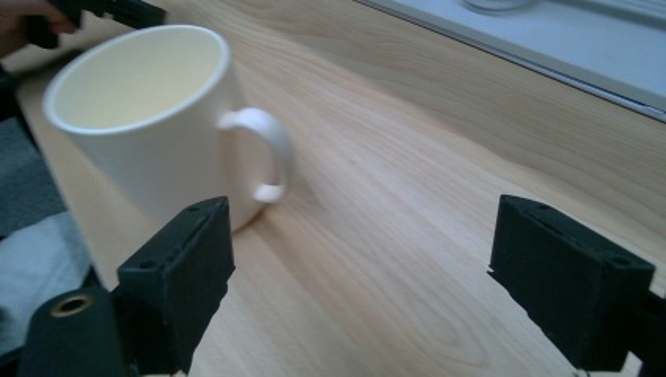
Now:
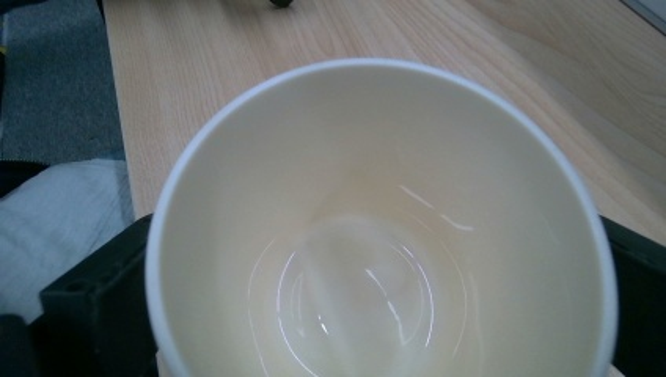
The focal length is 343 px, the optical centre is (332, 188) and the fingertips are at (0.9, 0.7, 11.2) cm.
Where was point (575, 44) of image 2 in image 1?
[337, 31]
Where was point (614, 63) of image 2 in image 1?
[360, 33]
